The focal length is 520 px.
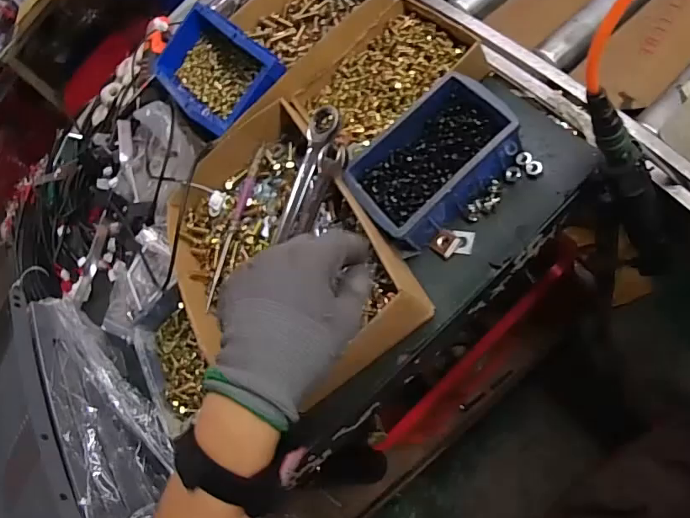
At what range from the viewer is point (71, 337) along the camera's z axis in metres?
0.49

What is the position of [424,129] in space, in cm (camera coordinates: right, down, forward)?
(7.1, -11.9, 46.3)

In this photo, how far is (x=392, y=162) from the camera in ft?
1.52

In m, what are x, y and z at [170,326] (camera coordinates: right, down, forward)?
(-0.188, 0.071, 0.527)

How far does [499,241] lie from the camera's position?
41.8cm

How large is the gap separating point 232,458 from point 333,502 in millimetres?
628

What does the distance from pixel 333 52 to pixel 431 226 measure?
23.1cm

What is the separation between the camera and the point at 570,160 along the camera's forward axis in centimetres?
40.6

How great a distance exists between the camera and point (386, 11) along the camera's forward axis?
51.6cm

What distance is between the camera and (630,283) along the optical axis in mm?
929

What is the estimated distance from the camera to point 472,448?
109.4 centimetres

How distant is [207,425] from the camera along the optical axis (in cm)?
28.2

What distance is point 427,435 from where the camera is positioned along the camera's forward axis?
2.555 feet

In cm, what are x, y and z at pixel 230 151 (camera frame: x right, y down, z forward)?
(-12.3, -11.0, 53.2)
